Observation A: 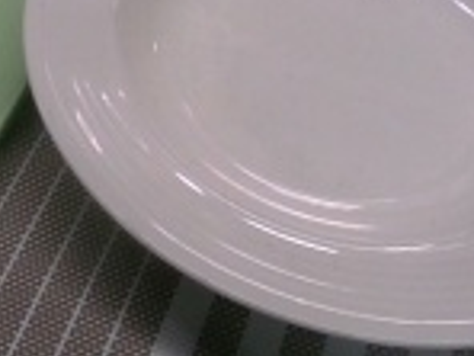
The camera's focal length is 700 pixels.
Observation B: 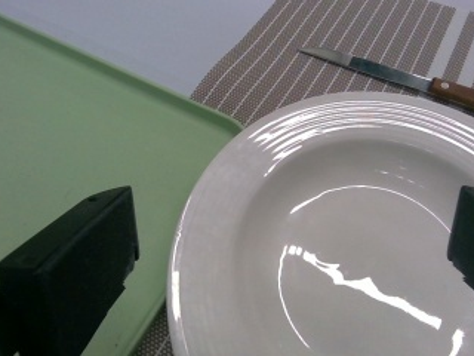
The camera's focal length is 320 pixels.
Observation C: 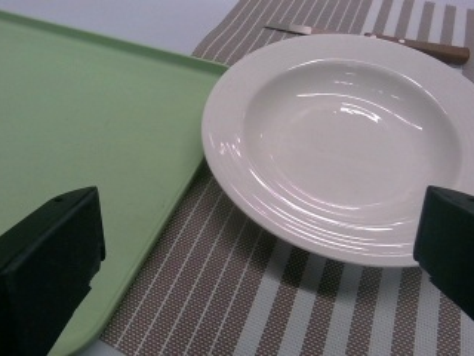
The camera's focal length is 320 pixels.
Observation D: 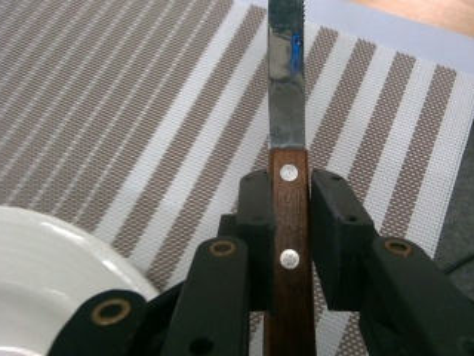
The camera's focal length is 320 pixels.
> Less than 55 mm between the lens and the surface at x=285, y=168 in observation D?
No.
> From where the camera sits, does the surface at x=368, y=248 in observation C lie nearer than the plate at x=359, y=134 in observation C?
Yes.
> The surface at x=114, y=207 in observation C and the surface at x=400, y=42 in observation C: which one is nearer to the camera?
surface at x=114, y=207 in observation C
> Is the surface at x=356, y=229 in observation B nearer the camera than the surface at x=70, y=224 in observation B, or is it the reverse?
surface at x=70, y=224 in observation B
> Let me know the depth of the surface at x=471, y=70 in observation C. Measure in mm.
313
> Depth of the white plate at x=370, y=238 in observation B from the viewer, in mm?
182
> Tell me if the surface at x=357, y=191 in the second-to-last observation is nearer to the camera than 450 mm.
Yes.
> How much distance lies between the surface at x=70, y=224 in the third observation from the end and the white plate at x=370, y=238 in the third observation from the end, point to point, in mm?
160
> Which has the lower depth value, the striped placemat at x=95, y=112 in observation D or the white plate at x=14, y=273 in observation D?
white plate
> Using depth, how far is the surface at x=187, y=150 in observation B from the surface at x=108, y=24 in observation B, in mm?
165
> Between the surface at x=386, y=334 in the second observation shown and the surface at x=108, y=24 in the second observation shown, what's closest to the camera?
surface at x=386, y=334 in the second observation shown
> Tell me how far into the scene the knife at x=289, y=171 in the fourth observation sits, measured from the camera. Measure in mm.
92
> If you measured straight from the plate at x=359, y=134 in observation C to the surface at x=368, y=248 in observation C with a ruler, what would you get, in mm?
110
